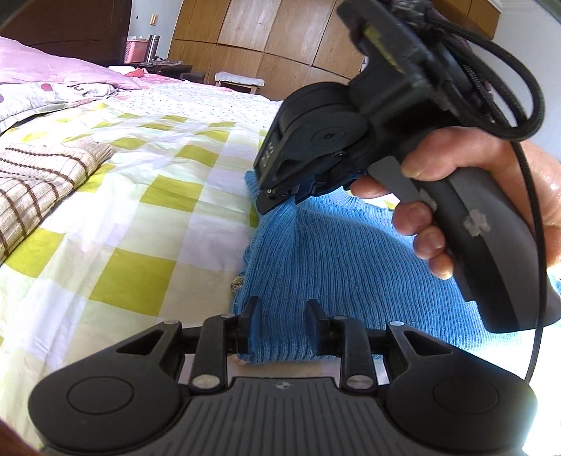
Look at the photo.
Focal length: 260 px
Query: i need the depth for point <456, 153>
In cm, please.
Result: 8.5
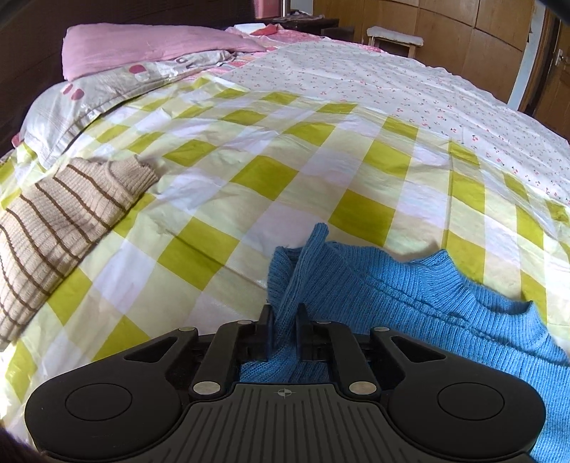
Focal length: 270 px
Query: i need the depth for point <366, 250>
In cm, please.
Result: 20.7
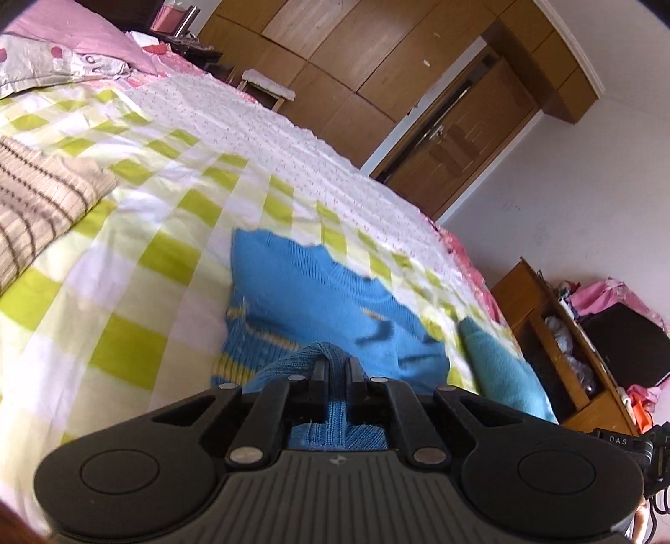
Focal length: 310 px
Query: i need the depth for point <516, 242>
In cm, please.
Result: 233.5
